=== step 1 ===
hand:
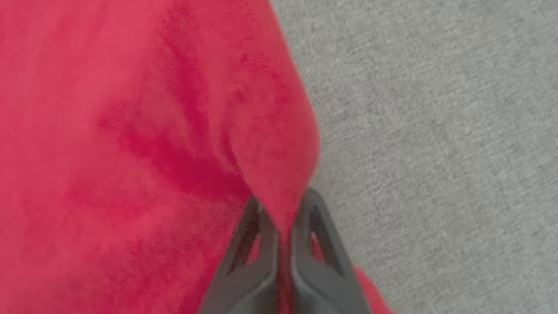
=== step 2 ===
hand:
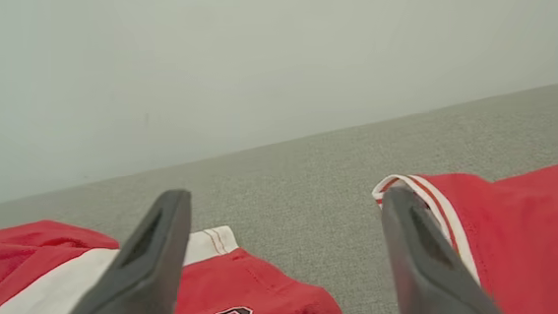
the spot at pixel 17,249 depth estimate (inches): 12
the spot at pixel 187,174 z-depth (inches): 19
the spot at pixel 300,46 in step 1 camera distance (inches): 7
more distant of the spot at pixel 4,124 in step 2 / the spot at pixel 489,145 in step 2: spot at pixel 4,124 in step 2
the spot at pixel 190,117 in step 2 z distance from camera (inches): 26
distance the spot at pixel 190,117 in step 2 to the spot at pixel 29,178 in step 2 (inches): 10
